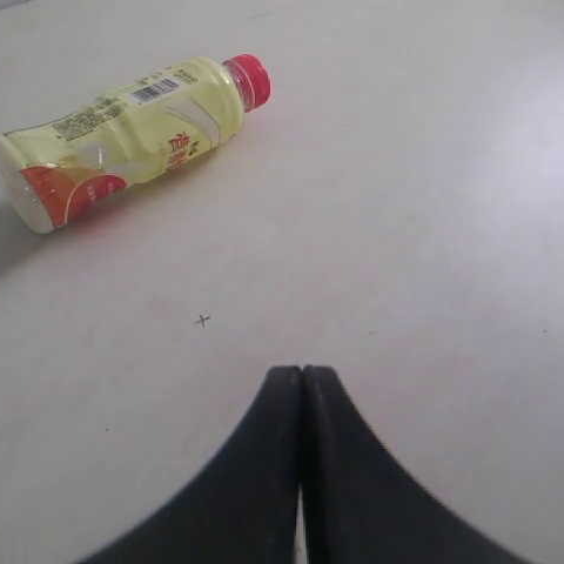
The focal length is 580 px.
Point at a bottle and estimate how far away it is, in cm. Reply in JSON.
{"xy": [128, 134], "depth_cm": 36.9}
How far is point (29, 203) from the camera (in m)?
0.354
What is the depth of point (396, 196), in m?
0.437
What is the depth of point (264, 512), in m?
0.068
